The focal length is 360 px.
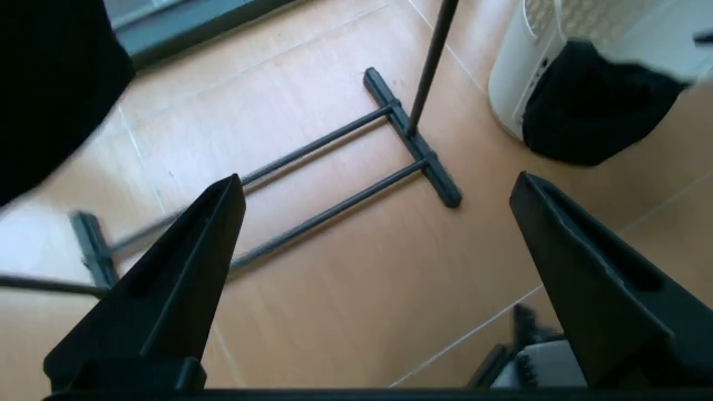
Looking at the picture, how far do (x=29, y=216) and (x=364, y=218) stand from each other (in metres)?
0.77

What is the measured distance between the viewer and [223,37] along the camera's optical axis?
0.98 meters

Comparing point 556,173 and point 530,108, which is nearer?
point 530,108

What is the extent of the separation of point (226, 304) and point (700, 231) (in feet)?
3.50

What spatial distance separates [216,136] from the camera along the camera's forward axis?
0.89m

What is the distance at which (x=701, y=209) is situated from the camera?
2.735 feet

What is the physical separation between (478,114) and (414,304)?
19.45 inches

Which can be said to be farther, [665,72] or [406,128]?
[406,128]

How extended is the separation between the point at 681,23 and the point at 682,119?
273mm

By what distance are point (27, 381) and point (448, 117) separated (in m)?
1.08

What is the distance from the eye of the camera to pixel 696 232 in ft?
2.68

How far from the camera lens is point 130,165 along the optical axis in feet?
2.85

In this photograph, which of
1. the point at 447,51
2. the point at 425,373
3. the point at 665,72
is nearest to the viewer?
the point at 665,72

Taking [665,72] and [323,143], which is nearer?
[665,72]

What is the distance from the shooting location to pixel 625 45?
85.9cm

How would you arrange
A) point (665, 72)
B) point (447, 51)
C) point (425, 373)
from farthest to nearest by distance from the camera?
point (447, 51), point (425, 373), point (665, 72)

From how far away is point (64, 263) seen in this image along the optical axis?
802mm

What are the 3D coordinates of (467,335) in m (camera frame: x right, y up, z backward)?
(0.239, -0.277, -0.745)

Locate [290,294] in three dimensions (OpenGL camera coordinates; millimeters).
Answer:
(-128, -199, -775)

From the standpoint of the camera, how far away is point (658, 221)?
827 mm

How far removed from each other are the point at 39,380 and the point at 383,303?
28.32 inches

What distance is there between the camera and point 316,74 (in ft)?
3.09

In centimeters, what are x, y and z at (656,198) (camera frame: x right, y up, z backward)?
(71.8, 0.4, -84.5)
